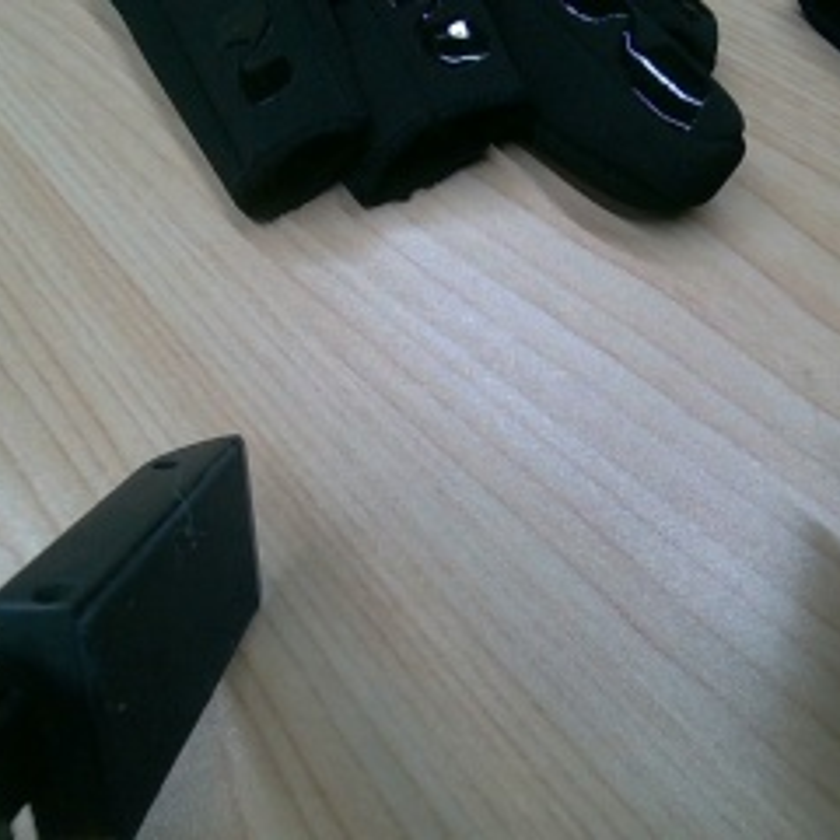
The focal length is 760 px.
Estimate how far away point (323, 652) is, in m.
0.098
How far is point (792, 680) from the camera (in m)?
0.096
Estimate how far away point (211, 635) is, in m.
0.075
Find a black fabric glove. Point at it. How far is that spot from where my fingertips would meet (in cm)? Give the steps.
Where the fingertips would meet: pixel (552, 463), depth ~ 11.2 cm
Black fabric glove: pixel (638, 127), depth ~ 12.4 cm
Forward = object depth - fingertip depth = 12.4 - 11.2 = 1.2 cm
Right of the fingertips ~ 1.5 cm
Down from the fingertips ~ -5.4 cm
Straight-line distance = sqrt(forward**2 + right**2 + down**2) = sqrt(1.2**2 + 1.5**2 + (-5.4)**2) = 5.7 cm
